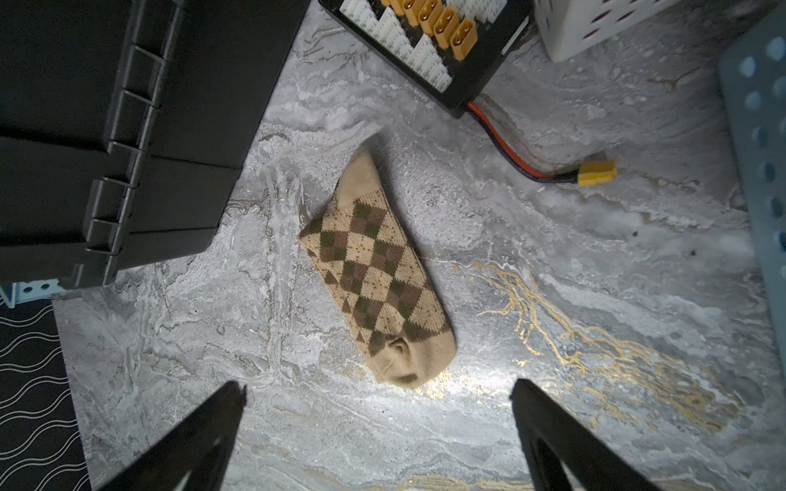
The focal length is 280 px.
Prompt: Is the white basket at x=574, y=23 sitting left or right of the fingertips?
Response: right

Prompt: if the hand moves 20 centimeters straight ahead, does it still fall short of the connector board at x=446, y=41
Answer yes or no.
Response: no

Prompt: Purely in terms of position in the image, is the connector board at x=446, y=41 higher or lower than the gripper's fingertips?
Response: higher

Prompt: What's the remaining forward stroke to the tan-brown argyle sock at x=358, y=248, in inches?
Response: 5.4

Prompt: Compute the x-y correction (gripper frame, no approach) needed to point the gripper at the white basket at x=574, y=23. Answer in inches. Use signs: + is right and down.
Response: (3.4, -4.5)

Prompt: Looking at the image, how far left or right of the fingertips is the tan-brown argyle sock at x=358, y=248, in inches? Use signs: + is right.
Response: -0.8

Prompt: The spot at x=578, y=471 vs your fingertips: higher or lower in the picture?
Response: lower

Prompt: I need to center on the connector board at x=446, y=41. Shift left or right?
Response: right

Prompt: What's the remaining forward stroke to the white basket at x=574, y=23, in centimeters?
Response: 9.2

